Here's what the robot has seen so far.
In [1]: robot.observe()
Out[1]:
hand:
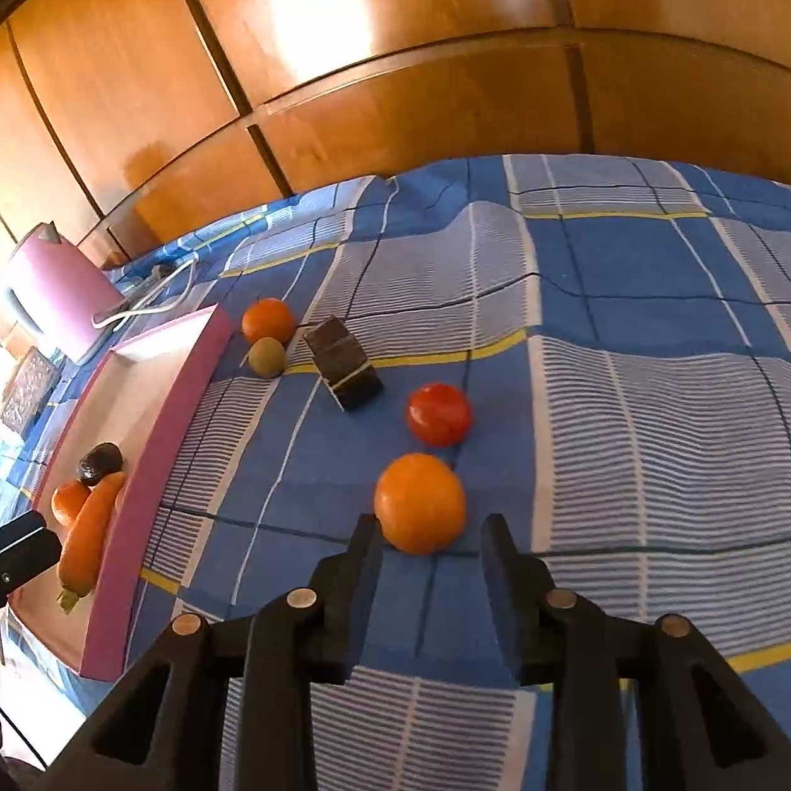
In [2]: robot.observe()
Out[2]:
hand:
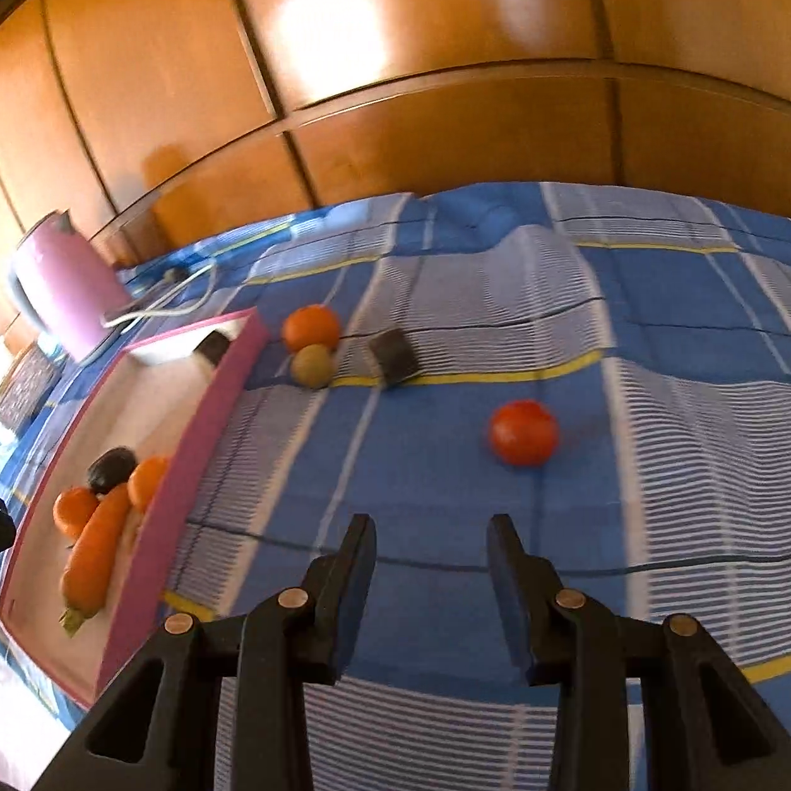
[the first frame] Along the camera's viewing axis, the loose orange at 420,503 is 0.134m out.
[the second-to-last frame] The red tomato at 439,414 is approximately 0.029m in width.
